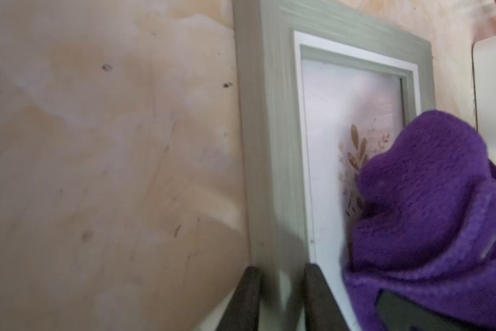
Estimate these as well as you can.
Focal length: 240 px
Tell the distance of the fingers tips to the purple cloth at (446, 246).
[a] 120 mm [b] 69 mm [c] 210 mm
b
